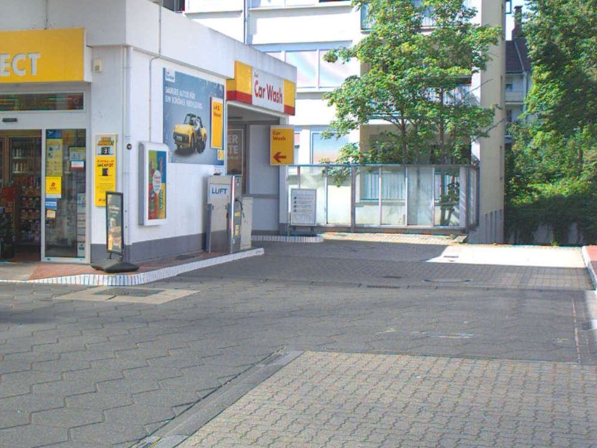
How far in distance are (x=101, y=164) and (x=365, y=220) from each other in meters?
18.4

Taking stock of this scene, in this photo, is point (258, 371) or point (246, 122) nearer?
point (258, 371)

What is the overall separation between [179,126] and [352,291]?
5675 millimetres

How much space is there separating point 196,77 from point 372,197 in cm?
1522

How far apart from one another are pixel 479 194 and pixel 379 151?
3872 millimetres

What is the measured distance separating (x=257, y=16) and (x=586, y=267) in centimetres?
1832

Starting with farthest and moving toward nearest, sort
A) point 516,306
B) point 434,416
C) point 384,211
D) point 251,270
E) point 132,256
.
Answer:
point 384,211 → point 251,270 → point 132,256 → point 516,306 → point 434,416

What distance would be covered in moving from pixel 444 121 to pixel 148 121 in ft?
46.5

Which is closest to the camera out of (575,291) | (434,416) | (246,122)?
(434,416)

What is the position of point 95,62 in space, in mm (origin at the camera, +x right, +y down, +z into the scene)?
(-3286, -2481, 15551)

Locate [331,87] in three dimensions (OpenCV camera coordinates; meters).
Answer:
(1.12, -4.48, 33.32)

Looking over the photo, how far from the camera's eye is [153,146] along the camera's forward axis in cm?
1627

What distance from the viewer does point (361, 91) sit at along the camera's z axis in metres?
28.4

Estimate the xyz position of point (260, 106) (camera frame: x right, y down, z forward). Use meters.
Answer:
(-0.87, -2.56, 22.16)

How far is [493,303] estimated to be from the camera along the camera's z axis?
1246 centimetres

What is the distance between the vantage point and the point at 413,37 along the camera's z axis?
28288mm

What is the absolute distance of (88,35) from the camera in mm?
15364

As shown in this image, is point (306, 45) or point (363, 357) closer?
point (363, 357)

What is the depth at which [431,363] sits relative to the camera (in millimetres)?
8478

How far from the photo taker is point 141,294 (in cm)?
1289

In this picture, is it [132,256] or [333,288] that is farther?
[132,256]

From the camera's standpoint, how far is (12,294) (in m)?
12.9

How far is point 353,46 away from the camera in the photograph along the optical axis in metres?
33.0
